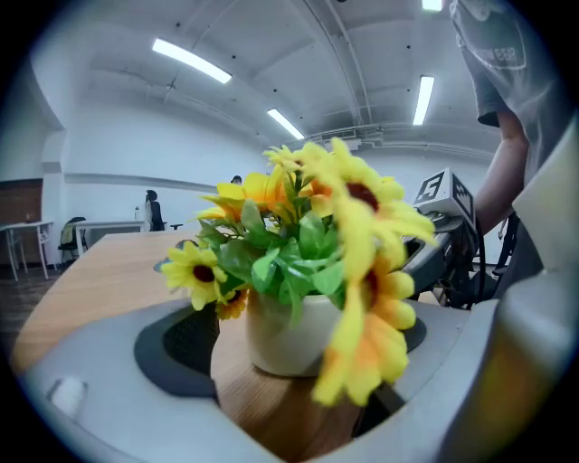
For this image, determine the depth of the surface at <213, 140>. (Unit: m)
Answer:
2.60 m
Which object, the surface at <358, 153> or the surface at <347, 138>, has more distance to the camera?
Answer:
the surface at <358, 153>
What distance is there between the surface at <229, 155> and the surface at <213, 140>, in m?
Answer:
0.52 m
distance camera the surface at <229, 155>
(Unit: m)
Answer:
3.01 m
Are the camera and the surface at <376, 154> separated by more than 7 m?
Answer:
no
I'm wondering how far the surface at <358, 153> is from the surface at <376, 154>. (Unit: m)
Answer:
0.52 m
